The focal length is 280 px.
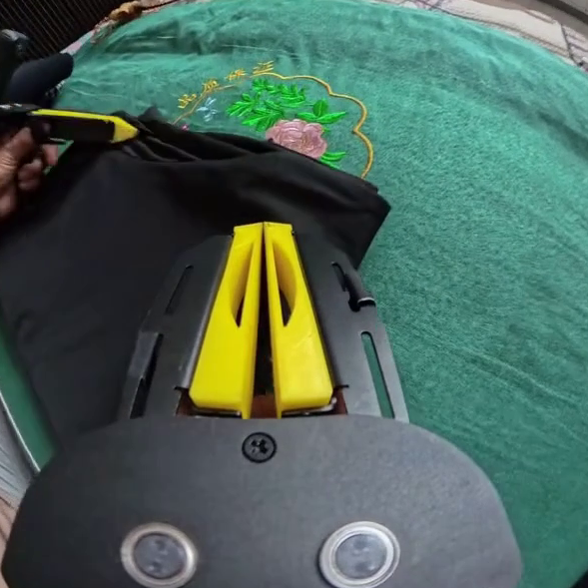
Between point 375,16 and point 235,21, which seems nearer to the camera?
point 375,16

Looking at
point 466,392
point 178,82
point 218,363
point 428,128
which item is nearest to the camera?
point 218,363

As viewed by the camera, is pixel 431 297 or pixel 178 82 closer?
pixel 431 297

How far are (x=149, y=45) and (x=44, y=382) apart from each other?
0.655m

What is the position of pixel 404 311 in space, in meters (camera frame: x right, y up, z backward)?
(0.076, -0.014, -0.189)

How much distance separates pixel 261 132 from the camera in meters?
0.256

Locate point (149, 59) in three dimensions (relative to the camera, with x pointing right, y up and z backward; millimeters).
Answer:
(-285, 450, -374)

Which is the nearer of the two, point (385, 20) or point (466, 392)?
point (466, 392)

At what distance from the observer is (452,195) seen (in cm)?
19.8

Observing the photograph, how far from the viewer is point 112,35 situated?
0.458m

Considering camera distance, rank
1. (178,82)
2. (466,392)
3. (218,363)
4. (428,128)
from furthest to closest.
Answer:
(178,82)
(428,128)
(466,392)
(218,363)

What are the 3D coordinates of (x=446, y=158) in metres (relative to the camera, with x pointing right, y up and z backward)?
(0.137, 0.111, -0.206)

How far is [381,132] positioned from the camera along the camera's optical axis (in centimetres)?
22.7

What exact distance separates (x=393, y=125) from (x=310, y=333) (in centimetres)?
24.1

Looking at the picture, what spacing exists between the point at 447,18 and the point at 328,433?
20.11 inches

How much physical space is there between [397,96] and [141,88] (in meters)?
0.399

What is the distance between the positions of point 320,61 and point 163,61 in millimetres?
322

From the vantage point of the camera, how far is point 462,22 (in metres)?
0.238

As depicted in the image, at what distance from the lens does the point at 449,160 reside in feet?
0.674

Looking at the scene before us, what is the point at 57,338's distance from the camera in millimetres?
213

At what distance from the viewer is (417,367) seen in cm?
17.8

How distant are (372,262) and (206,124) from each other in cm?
25.1

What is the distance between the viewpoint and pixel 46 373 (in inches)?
7.96
